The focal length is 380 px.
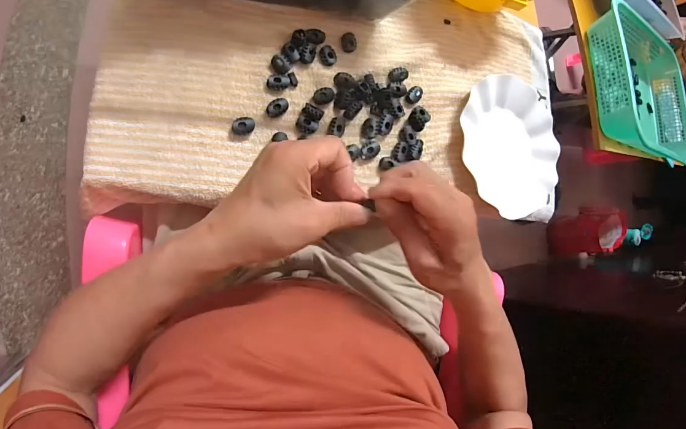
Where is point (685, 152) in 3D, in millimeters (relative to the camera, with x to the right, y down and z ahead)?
(827, -125, 623)

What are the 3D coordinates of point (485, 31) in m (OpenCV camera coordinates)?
(0.202, -0.255, 0.462)

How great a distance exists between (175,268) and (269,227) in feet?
0.248

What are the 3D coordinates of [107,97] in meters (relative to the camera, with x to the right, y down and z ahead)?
(-0.230, -0.107, 0.303)

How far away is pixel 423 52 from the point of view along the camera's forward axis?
42.1 cm

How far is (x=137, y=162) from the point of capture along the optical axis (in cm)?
31.3

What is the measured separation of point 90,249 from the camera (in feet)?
0.955

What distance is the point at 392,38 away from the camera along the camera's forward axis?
0.407 meters

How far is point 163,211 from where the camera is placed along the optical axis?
0.358m

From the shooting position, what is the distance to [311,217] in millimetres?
271

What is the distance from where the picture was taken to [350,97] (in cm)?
38.0

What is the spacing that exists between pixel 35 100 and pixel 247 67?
2.359 ft

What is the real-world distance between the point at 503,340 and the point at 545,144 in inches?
11.80

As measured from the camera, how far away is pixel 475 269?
298 mm

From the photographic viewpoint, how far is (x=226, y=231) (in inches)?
9.90
